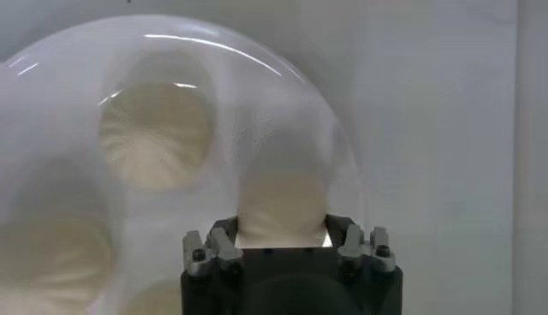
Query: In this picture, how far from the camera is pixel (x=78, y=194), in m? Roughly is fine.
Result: Roughly 0.22 metres.
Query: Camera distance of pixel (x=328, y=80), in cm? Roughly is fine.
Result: Around 27 centimetres.
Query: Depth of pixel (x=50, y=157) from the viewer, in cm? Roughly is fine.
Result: About 22 centimetres.
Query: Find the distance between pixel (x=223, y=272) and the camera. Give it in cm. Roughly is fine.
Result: Around 15 centimetres.
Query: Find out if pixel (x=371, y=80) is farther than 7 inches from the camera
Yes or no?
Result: Yes.
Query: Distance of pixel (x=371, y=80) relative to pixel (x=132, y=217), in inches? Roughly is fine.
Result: I get 10 inches.
